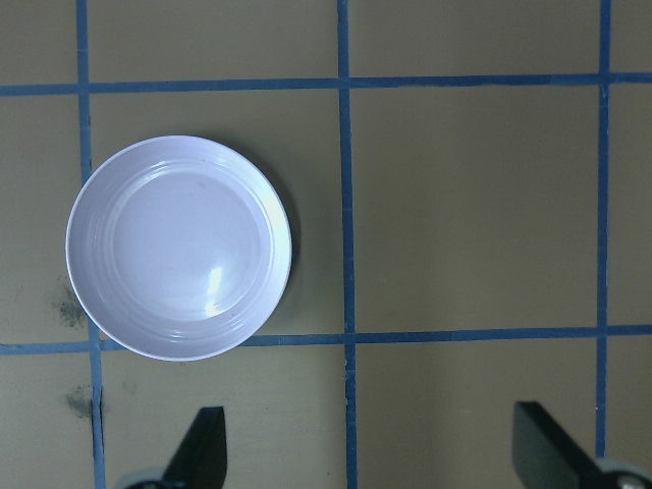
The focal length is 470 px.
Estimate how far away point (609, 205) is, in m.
0.444
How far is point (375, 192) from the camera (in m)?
0.441
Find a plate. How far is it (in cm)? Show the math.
Pixel: (179, 243)
Edges: (66, 248), (290, 248)
Size in pixels = 290 - 66 = 224 px
True size ≈ 19.7 cm
Distance from the camera = focal length × true size / size in pixels = 470 × 19.7 / 224 = 41.3 cm
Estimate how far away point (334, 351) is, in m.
0.447
